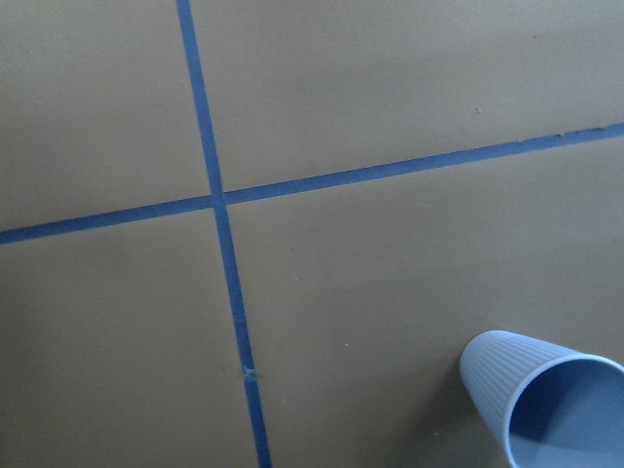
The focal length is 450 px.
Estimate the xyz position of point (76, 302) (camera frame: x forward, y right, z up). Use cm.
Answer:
(34.2, -17.8, -5.0)

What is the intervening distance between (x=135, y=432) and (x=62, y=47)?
29.6 centimetres

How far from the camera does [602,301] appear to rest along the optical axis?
0.35 meters

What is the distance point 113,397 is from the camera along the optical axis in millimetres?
344

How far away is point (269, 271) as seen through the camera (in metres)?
0.35

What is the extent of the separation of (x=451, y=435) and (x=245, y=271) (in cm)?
20.5

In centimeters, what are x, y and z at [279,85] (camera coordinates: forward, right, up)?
(34.3, -2.5, 11.4)

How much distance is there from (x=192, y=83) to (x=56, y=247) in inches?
6.31

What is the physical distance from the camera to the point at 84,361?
34.3 cm

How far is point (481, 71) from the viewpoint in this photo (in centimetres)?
34.7

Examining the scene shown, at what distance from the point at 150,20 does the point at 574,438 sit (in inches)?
16.47

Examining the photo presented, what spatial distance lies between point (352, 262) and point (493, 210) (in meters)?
0.12

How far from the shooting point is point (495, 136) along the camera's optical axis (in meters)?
0.35

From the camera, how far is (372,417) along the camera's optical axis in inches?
13.82

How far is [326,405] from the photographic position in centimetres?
35.0

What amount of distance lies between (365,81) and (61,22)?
0.23m

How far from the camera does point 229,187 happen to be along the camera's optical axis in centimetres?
34.4

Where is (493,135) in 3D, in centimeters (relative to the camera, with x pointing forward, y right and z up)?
(34.9, 13.9, 7.8)
